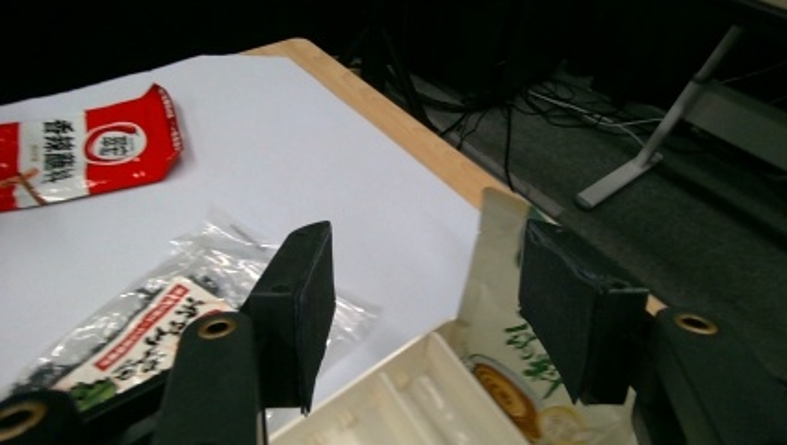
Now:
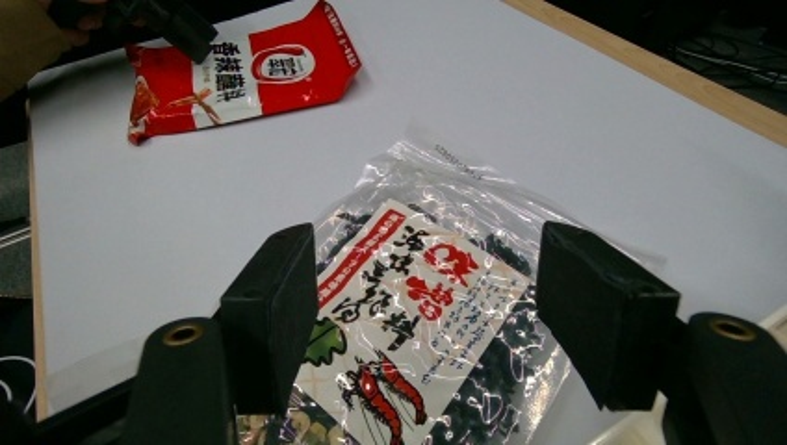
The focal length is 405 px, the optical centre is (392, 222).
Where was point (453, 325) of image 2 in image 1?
hidden
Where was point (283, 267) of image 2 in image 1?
on the gripper
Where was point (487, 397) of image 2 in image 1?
hidden
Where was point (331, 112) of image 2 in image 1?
[153, 190]
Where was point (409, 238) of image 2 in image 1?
[188, 307]
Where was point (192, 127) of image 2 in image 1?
[13, 207]
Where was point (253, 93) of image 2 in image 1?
[81, 173]
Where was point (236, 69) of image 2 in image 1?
[67, 147]
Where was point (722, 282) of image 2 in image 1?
[417, 323]
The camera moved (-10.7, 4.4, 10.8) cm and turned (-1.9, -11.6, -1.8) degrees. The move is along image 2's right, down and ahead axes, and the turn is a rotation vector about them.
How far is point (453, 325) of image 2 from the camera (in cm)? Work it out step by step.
Match in image 1: hidden, so can't triangulate
Depth ≈ 20.5 cm
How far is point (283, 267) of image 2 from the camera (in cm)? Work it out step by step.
Match in image 1: it moves with the camera, so can't triangulate
Depth ≈ 7.8 cm
